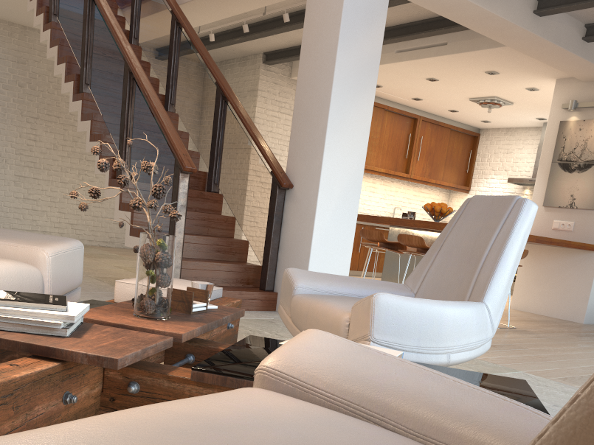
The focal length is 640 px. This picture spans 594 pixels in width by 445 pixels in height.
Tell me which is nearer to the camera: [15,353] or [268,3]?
[15,353]

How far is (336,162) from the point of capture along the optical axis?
5202 mm

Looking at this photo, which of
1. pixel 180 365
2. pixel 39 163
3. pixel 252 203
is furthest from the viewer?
pixel 39 163

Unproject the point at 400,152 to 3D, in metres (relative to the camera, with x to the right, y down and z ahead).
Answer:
(1.72, -1.14, 11.29)

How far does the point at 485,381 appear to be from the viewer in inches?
77.9

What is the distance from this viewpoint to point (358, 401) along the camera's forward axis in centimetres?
114

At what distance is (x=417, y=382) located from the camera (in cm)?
115

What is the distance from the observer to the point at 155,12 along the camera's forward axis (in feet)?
24.2

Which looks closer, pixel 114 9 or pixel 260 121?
pixel 114 9

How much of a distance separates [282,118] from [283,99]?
0.92 feet

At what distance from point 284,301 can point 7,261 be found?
1.31 metres

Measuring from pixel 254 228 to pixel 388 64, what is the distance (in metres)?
3.96

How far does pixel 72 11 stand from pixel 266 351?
18.8 feet

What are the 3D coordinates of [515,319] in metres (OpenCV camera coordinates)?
(2.43, 1.07, 7.15)

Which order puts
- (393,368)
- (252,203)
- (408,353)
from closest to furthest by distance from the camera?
(393,368), (408,353), (252,203)

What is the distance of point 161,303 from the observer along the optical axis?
207cm

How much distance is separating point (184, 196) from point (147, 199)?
57 cm

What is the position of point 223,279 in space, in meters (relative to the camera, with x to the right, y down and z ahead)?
(-0.60, 0.47, 5.34)

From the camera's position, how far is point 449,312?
2590 mm

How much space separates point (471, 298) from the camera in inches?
114

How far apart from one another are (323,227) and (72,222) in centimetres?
586

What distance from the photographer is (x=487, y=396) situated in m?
1.07

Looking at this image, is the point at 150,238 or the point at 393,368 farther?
the point at 150,238
